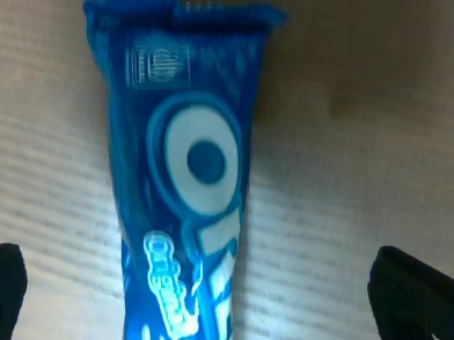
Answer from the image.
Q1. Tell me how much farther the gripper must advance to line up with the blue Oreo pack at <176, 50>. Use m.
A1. Looks like 0.025 meters.

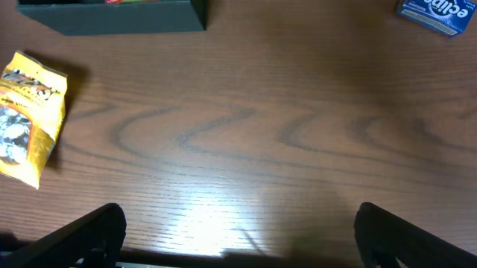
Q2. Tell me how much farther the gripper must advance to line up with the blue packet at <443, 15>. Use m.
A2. Looks like 0.246 meters.

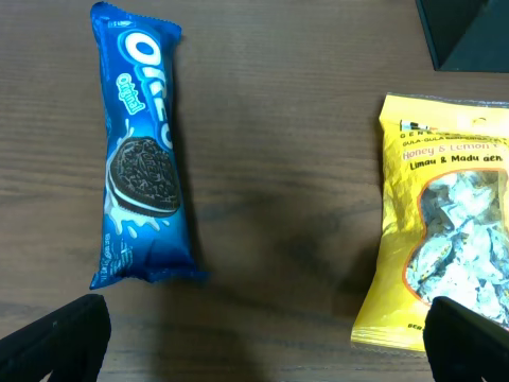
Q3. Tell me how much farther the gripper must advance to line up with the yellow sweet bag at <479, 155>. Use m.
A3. Looks like 0.099 meters.

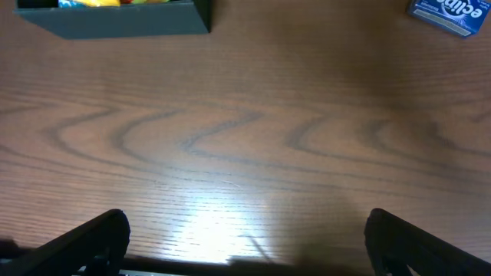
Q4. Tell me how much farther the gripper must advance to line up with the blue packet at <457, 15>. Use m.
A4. Looks like 0.246 meters.

